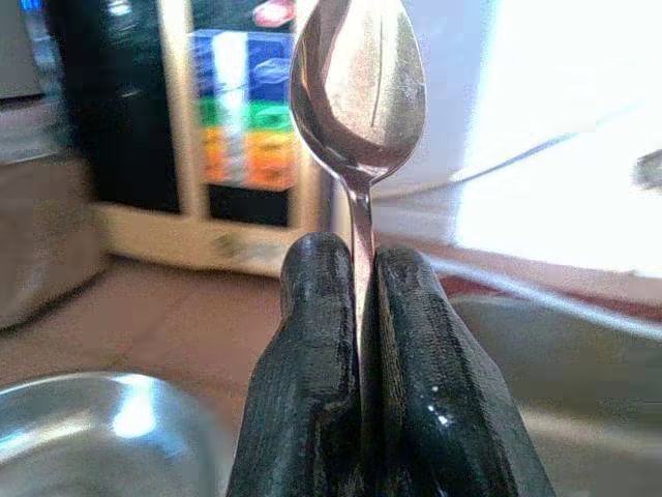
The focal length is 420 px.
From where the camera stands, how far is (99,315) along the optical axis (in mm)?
321

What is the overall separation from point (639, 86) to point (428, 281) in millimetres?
425

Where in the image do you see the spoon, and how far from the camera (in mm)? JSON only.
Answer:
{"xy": [357, 89], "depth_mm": 119}

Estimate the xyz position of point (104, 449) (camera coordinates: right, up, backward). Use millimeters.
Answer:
(-118, -104, -213)

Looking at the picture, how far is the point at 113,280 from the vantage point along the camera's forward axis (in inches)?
14.22

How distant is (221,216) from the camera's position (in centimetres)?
32.6

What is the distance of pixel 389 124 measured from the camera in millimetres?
119

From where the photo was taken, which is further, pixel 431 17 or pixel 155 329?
pixel 431 17

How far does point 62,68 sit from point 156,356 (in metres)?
0.222

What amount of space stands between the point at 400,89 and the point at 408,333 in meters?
0.079

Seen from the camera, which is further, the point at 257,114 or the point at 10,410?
the point at 257,114

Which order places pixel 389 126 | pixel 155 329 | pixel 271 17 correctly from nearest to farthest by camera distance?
pixel 389 126, pixel 271 17, pixel 155 329

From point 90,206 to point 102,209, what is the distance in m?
0.016

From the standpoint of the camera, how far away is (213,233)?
33.4cm

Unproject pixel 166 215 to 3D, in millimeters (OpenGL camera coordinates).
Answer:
(-136, 25, -336)

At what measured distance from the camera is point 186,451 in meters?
0.202

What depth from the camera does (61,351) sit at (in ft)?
0.936

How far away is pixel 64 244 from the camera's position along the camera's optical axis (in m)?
0.313
